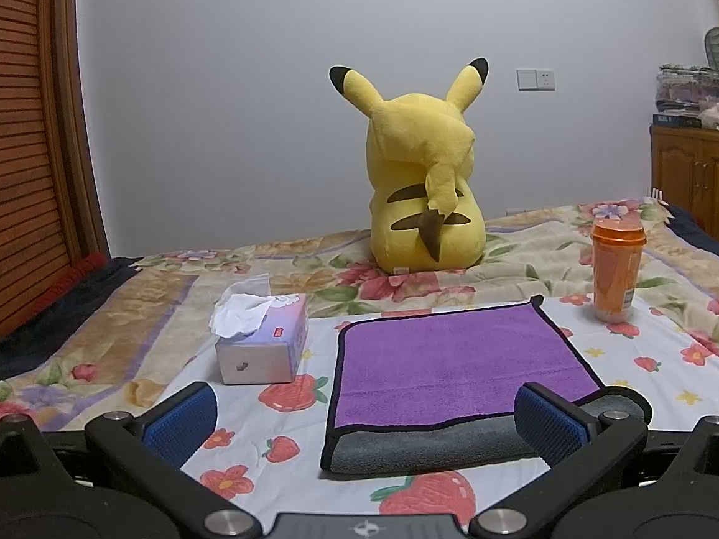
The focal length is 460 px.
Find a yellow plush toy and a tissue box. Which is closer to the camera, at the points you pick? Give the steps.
Yellow plush toy: at (428, 223), depth: about 85.3 cm
Tissue box: at (265, 355), depth: about 52.6 cm
Depths: 52.6 < 85.3
Answer: tissue box
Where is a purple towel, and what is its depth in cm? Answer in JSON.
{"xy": [425, 372], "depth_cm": 52.7}
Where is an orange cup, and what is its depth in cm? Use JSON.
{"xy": [618, 240], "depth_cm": 55.2}
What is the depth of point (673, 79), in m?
1.557
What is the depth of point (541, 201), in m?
1.935
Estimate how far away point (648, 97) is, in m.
1.750
